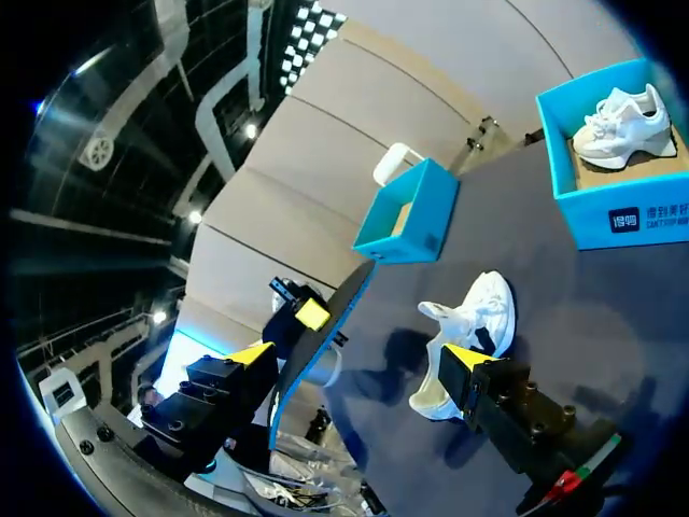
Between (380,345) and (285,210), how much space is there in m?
1.54

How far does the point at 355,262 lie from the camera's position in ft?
6.74

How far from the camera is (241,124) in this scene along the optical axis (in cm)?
398.7

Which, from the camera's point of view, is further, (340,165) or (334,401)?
(340,165)

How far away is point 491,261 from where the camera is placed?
17.44 inches

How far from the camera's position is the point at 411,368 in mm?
513

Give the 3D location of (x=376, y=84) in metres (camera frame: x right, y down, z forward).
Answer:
(0.164, -1.736, 1.671)

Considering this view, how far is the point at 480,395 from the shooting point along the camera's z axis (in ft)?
0.21

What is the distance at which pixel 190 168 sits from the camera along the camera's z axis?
3.53 m

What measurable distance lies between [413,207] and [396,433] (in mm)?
591

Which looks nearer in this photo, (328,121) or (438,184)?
(438,184)

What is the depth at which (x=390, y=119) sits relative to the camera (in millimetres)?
1852

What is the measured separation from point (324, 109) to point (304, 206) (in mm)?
965

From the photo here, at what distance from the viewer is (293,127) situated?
1756 mm

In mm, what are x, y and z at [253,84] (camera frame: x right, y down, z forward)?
(-2295, -3922, 3349)

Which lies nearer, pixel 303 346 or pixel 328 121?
pixel 303 346

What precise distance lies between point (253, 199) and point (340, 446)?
2.44 meters

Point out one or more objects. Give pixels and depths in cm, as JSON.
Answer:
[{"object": "insole", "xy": [324, 335], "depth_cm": 19.3}]
